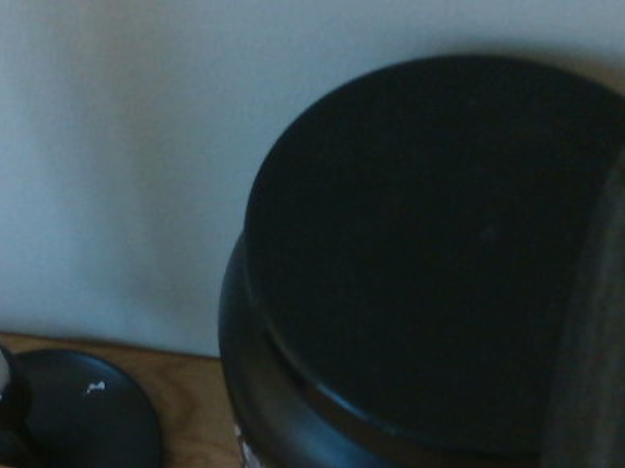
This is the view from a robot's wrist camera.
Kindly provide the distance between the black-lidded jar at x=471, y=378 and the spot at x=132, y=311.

25.1 centimeters

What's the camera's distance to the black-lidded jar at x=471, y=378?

20.3 centimeters

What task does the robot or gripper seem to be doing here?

It seems to be reaching over a jar, perhaps to grasp it or its lid.

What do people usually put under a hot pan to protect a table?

A trivet

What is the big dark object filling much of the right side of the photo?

A jar with a black lid

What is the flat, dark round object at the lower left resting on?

A wooden surface

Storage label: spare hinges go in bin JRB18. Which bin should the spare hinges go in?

The spare hinges should go in bin JRB18.

